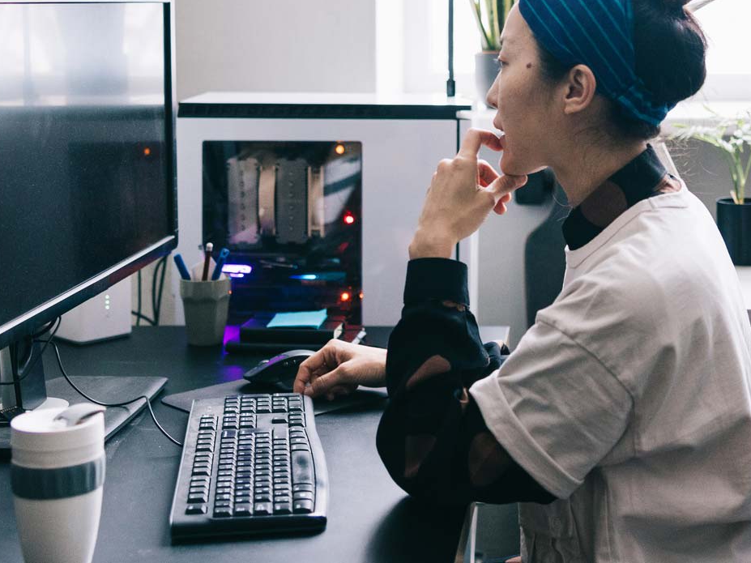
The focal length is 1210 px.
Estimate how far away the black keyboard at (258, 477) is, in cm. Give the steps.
Endpoints: (175, 479), (328, 479)
True span ~ 14.3 cm
Apparent span = 328 - 175 = 153 px
Distance from the camera = focal length * true span / apparent span = 1210 * 14.3 / 153 = 113.1 cm
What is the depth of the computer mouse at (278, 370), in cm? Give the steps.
Endpoints: (246, 381), (315, 351)
True span ~ 9.4 cm
Apparent span = sqrt((315 - 246)**2 + (381 - 351)**2) = 75 px
Distance from the camera = focal length * true span / apparent span = 1210 * 9.4 / 75 = 151.7 cm
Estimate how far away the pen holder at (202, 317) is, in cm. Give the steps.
Endpoints: (205, 280), (205, 347)
True span ~ 9.8 cm
Apparent span = 347 - 280 = 67 px
Distance from the camera = focal length * true span / apparent span = 1210 * 9.8 / 67 = 177.0 cm
